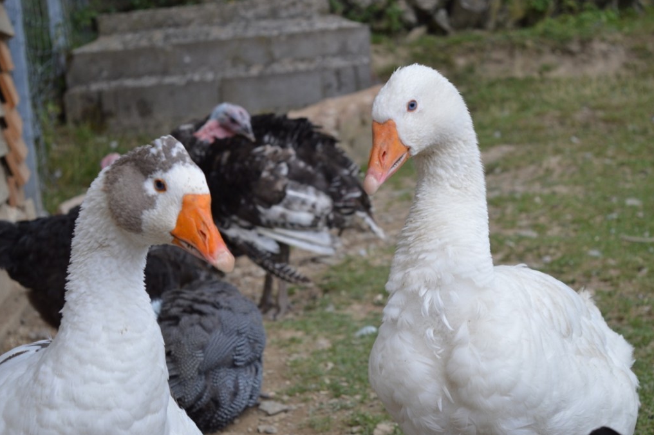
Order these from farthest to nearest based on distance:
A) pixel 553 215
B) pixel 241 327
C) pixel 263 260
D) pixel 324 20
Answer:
1. pixel 324 20
2. pixel 553 215
3. pixel 263 260
4. pixel 241 327

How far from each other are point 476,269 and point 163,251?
95.4 inches

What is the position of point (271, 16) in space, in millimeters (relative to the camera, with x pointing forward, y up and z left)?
(10408, 2723, 746)

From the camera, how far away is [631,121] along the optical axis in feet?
29.7

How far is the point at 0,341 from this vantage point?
467 cm

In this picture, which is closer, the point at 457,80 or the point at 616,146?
the point at 616,146

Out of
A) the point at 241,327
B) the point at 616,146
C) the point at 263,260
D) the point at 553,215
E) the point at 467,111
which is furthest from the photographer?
the point at 616,146

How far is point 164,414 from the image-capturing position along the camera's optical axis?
2.47 meters

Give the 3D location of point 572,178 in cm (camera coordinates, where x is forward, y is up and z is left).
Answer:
(755, 38, -241)

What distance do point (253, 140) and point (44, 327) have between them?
6.56 feet

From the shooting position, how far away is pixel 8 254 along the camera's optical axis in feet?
14.0

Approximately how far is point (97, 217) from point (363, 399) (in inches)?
83.0

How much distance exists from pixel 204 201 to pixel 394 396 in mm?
996

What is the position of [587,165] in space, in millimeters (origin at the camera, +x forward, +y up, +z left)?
(7870, 534, -2669)

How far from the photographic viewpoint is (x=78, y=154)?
8.39 metres

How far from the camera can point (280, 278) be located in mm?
5355

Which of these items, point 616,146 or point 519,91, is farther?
point 519,91

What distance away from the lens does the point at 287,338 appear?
5.03 metres

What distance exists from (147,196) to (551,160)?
6566 mm

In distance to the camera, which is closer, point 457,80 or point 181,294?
point 181,294

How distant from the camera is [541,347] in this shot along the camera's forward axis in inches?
103

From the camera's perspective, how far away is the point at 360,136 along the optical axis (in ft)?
28.5

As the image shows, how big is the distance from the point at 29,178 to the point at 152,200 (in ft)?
13.6
